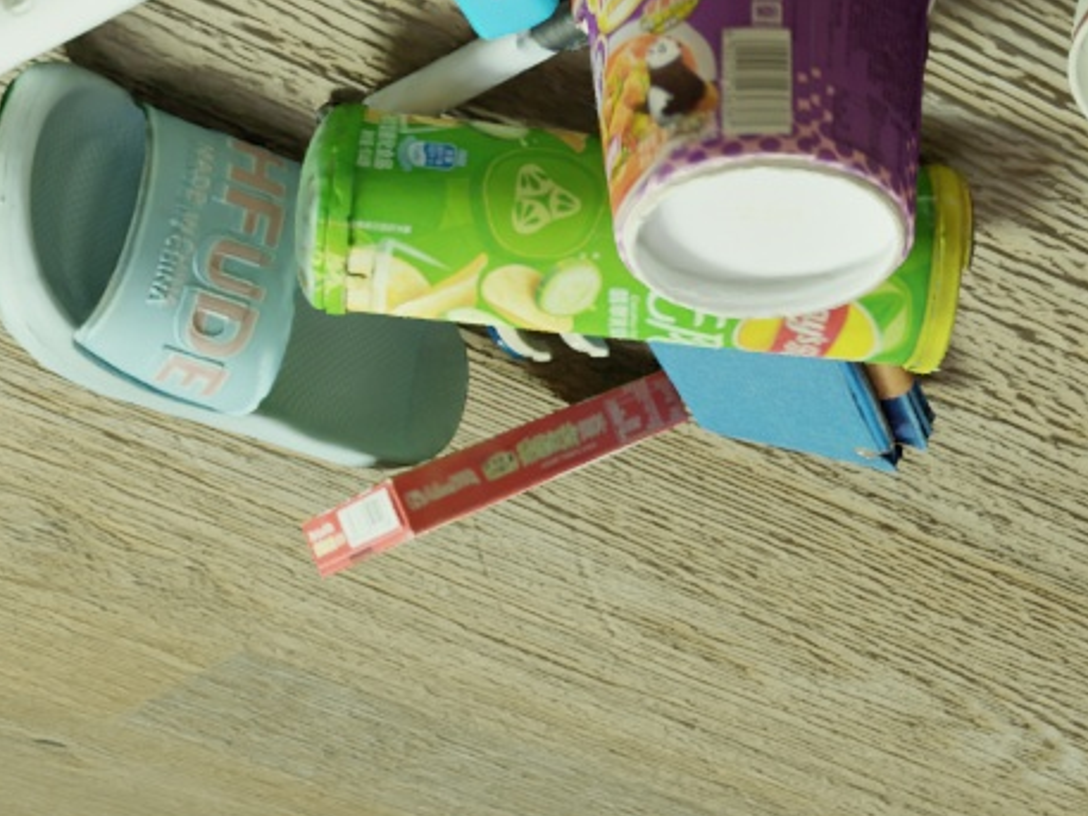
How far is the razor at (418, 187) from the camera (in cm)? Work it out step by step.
Opposite edges: (512, 125), (514, 357)
Physical span across the view ≈ 8.7 cm
Span in pixels = sqrt((514 - 512)^2 + (357 - 125)^2) = 232 px
Focal length ≈ 2180 px
Distance = focal length * physical span / span in pixels = 2180 * 8.7 / 232 = 81.8 cm
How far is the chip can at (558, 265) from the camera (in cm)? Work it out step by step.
Opposite edges: (296, 201), (964, 273)
Physical span across the view ≈ 22.6 cm
Span in pixels = sqrt((964 - 296)^2 + (273 - 201)^2) = 672 px
Distance = focal length * physical span / span in pixels = 2180 * 22.6 / 672 = 73.3 cm
